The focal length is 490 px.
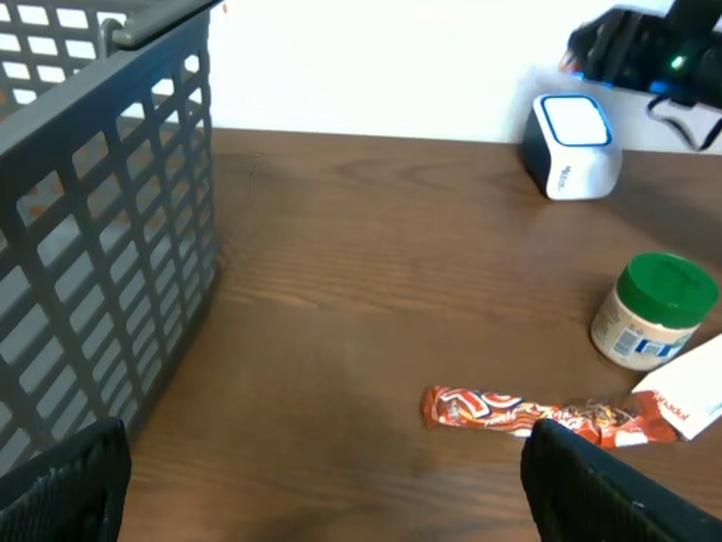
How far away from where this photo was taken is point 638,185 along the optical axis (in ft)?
2.124

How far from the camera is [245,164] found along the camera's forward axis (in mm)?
641

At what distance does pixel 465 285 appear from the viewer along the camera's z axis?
0.501 meters

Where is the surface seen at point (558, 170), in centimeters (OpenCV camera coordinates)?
(22.7, -11.6, 58.1)

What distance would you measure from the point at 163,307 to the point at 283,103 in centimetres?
44.9

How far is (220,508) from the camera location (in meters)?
0.328

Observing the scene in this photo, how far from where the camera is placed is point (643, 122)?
679mm

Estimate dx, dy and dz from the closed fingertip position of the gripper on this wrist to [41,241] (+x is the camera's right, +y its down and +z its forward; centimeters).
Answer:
(-12.6, -4.6, 10.0)

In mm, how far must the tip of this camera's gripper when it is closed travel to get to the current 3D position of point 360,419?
303

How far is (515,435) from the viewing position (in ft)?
1.265

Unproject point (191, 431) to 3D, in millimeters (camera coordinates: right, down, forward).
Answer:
(-131, 124, 367)

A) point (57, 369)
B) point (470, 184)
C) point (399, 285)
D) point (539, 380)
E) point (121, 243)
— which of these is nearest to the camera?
point (57, 369)

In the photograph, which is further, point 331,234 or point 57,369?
point 331,234

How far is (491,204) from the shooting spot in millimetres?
602

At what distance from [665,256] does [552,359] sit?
0.406 feet

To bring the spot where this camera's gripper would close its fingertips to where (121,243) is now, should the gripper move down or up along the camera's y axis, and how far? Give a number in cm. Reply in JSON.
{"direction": "up", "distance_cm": 4.9}

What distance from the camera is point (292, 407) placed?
389mm

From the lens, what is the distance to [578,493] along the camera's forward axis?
0.078m

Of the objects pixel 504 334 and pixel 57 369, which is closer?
pixel 57 369

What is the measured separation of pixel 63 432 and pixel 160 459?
120mm

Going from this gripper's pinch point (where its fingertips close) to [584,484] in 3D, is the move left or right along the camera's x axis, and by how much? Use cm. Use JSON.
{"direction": "right", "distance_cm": 4.2}

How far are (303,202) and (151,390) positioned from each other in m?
0.302

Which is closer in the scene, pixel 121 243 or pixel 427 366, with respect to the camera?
pixel 121 243

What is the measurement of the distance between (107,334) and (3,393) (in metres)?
0.076

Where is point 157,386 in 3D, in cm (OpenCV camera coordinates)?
(-15.7, 8.8, 36.4)

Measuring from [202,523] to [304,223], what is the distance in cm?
32.8

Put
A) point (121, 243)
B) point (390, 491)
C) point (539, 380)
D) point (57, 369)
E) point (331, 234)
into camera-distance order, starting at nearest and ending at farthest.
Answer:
point (57, 369), point (121, 243), point (390, 491), point (539, 380), point (331, 234)
